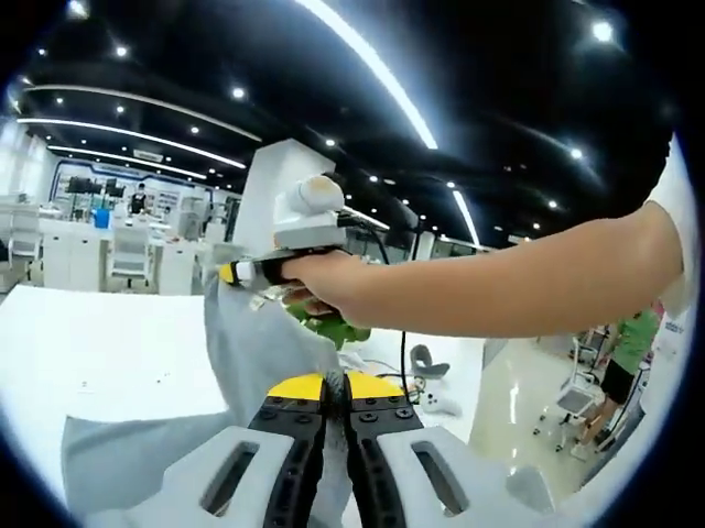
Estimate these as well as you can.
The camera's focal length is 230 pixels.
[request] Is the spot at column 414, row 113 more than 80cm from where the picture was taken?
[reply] Yes
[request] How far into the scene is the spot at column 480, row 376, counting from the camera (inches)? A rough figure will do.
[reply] 31in
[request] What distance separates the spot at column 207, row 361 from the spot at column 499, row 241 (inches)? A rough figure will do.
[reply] 234in
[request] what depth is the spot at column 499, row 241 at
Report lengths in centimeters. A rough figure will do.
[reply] 474cm
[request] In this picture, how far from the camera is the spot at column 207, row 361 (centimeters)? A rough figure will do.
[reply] 52cm
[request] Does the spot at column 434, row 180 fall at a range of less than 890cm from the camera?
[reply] Yes
